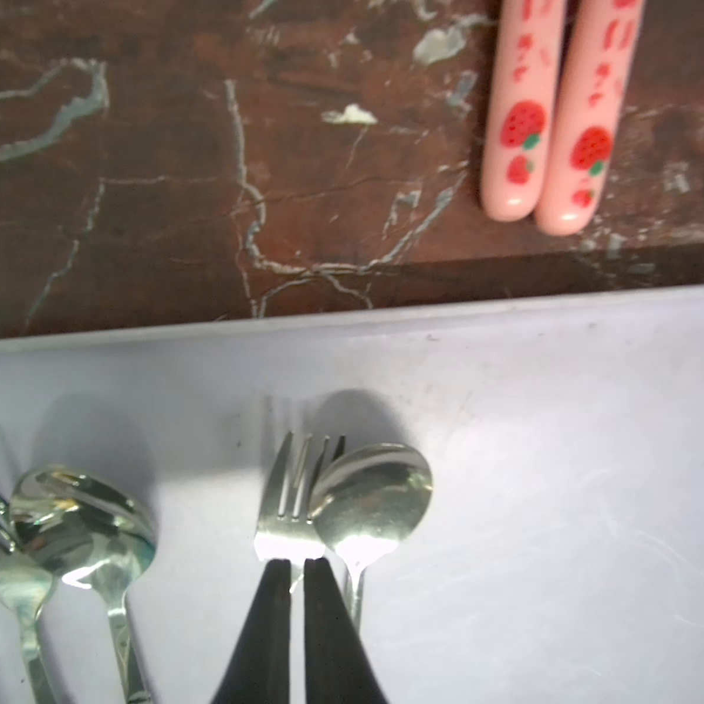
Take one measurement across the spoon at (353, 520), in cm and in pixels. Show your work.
Real size: about 3.1 cm
Endpoints: (311, 497), (397, 546)
Size in the image = sqrt((397 - 311)^2 + (546 - 497)^2) = 99 px
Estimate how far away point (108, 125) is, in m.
0.101
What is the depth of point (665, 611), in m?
0.150
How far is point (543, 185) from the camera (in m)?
0.104
